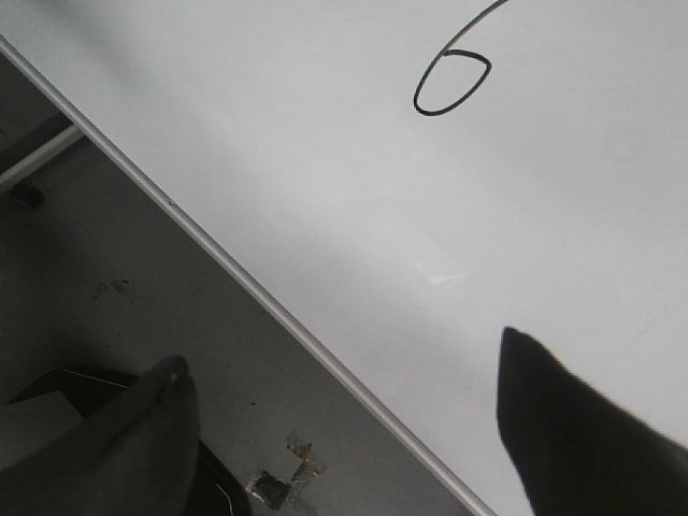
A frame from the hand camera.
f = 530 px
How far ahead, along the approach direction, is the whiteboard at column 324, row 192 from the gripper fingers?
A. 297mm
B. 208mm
A
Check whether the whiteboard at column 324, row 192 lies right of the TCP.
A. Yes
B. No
B
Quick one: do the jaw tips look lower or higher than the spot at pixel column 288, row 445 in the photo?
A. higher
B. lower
A
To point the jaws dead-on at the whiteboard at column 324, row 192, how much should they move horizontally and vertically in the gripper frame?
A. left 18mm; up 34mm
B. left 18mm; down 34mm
B
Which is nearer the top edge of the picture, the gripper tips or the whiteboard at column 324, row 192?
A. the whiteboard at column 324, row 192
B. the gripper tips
A
